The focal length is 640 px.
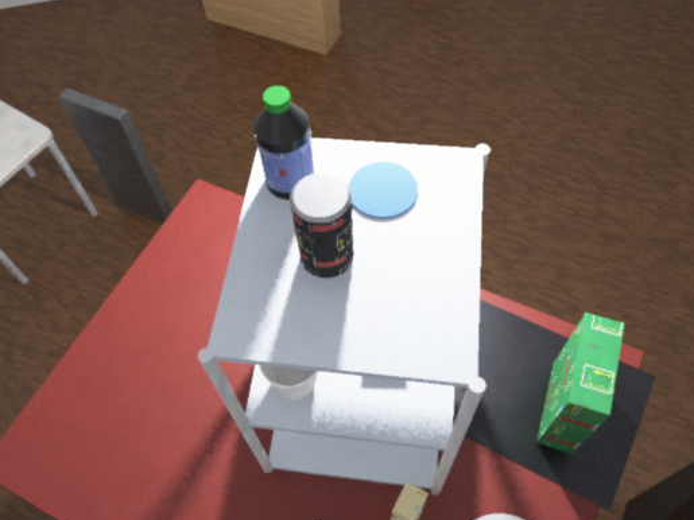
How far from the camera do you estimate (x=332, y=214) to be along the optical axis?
66.2 cm

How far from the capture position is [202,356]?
714 mm

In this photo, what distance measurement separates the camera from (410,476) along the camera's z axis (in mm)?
1124

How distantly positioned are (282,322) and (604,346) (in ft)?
1.865

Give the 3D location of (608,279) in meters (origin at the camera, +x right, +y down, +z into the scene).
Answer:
(0.941, 0.071, 2.334)

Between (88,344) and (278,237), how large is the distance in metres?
0.701

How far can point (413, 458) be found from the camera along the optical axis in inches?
44.88

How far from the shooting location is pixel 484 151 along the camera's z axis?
2.818 feet

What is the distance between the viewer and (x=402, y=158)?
858 mm

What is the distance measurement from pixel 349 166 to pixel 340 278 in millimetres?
173

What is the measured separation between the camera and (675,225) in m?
2.447

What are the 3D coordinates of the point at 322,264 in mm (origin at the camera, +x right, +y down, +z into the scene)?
(-28, 5, 732)

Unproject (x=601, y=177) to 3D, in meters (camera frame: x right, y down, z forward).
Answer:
(1.009, -0.328, 2.581)

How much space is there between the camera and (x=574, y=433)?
1.066 metres

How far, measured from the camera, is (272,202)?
0.826 metres

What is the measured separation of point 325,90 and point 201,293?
1765 mm

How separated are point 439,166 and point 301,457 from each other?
0.602 meters
